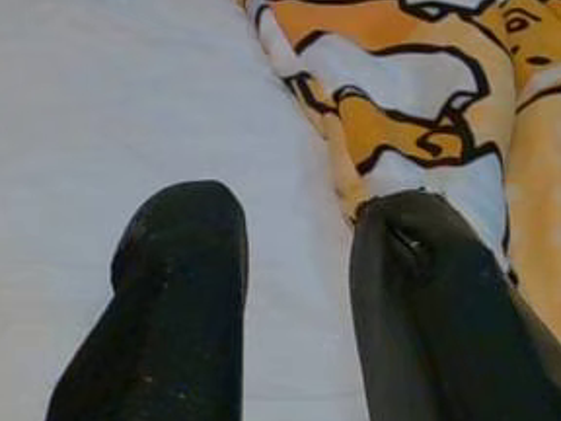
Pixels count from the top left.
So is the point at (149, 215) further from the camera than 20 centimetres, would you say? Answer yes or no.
no

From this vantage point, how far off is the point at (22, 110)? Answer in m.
0.449 metres

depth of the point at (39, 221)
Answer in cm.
38.4 centimetres

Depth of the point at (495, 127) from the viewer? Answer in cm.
38.3 centimetres

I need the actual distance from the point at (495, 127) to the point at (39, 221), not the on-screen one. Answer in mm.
224 millimetres

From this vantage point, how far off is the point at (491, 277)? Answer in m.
0.078 metres

